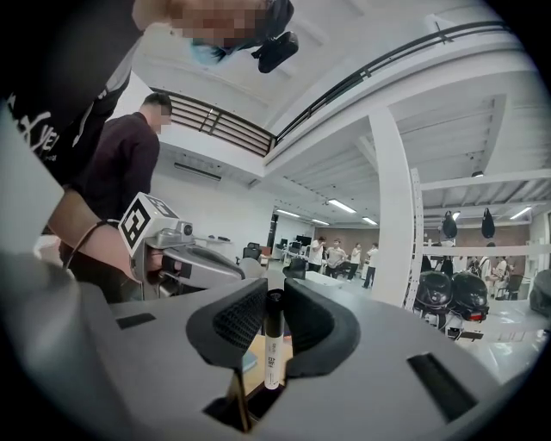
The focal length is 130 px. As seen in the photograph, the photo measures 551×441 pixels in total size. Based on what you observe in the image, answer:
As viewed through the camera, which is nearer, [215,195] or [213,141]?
[213,141]

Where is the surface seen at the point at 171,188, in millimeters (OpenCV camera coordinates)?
(-2929, -833, 3020)

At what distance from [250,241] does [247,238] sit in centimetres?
14.8

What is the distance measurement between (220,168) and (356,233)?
5.49 meters

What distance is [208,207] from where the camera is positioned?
3551 millimetres

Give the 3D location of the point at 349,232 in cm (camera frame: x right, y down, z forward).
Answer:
(310.8, 60.9, 508.9)

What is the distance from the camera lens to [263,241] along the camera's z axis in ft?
14.52

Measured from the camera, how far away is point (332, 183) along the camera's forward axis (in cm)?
308.1

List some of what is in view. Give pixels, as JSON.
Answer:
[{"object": "marker", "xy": [273, 339]}]

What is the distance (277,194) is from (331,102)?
11.372 feet

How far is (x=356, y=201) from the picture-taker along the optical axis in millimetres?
3847

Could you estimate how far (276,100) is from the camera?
368.8 centimetres

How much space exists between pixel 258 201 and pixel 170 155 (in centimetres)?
299.6

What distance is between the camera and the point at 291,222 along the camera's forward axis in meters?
5.42

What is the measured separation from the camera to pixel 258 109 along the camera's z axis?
4491 mm

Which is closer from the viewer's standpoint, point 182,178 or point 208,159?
point 208,159

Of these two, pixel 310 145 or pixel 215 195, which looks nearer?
pixel 310 145

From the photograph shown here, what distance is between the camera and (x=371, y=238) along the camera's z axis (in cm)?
444.3
